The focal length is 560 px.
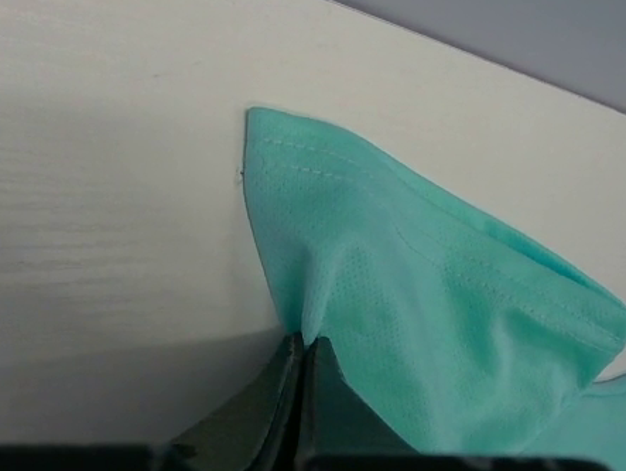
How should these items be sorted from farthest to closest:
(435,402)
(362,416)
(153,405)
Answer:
(435,402)
(153,405)
(362,416)

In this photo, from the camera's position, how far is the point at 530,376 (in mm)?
201

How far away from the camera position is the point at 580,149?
0.243m

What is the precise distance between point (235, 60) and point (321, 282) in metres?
0.063

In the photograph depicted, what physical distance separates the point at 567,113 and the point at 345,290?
144mm

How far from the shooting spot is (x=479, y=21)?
0.204 metres

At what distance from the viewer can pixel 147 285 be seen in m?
0.133

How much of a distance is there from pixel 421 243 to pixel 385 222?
0.018 metres

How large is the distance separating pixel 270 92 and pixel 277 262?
0.046 m

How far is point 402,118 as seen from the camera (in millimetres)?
183

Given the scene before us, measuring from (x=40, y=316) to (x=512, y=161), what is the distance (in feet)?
0.563

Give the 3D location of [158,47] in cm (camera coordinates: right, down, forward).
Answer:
(-3.7, -4.5, 13.8)

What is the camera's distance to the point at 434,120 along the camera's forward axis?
0.628 feet

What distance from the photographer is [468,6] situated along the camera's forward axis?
20.0 cm

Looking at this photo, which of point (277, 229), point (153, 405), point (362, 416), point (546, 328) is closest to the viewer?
point (362, 416)

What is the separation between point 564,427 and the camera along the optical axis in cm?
22.4

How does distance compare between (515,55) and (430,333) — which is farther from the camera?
(515,55)

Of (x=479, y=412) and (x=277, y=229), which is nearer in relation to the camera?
(x=277, y=229)

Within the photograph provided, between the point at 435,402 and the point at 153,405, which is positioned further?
the point at 435,402

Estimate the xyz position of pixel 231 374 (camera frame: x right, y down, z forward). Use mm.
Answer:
(-21, 36, 143)

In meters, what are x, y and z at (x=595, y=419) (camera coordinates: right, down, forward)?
(0.127, 0.082, 0.239)

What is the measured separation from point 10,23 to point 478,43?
6.00 inches

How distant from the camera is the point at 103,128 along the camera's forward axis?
13.0 cm
